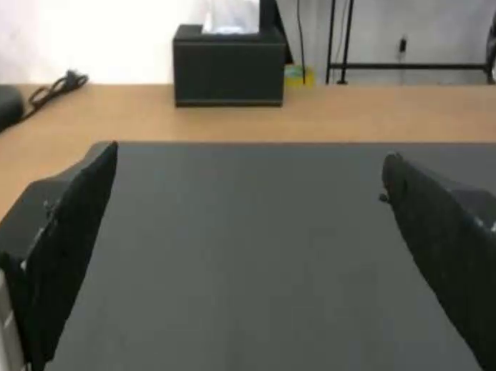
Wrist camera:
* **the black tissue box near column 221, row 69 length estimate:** 19 cm
